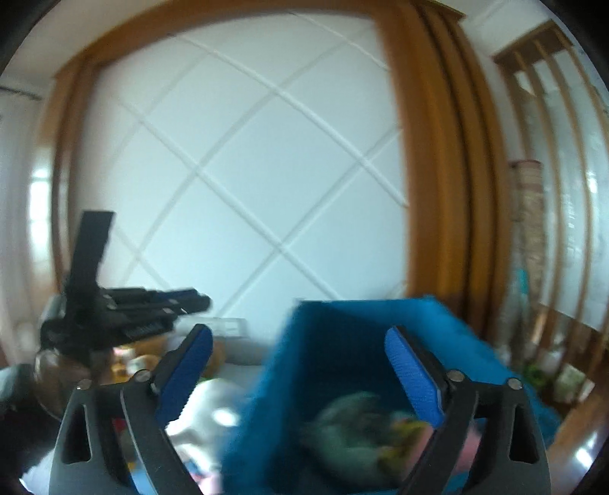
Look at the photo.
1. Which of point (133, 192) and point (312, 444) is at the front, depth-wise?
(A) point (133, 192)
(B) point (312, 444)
B
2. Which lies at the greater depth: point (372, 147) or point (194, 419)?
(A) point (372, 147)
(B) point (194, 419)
A
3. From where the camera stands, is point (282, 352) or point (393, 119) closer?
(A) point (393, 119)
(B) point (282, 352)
B
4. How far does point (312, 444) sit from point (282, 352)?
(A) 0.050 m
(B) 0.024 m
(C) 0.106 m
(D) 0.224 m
D
